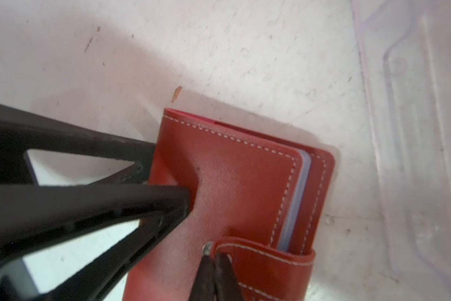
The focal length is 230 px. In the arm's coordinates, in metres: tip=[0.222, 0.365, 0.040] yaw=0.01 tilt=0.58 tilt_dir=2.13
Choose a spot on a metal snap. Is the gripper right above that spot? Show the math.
Metal snap: at (208, 248)
Spot straight below the gripper: (226, 240)
Offset right in the picture ≈ -0.003 m
Offset up in the picture ≈ 0.003 m
Picture right, in the arm's axes = (cos(yaw), sin(yaw)) = (cos(0.01), sin(0.01)) = (1.000, 0.010)
Picture up, in the arm's axes = (-sin(yaw), cos(yaw)) = (-0.010, 1.000)
Move = offset right * picture right + offset up * picture up = -0.003 * (1.000, 0.010) + 0.003 * (-0.010, 1.000) = (-0.003, 0.003) m
Goal = tip + move = (0.222, 0.365) + (-0.003, 0.003) = (0.219, 0.368) m
Distance to move = sqrt((-0.003)^2 + 0.003^2) = 0.004 m
Lined up (within 0.02 m)? 0.004 < 0.02, so yes
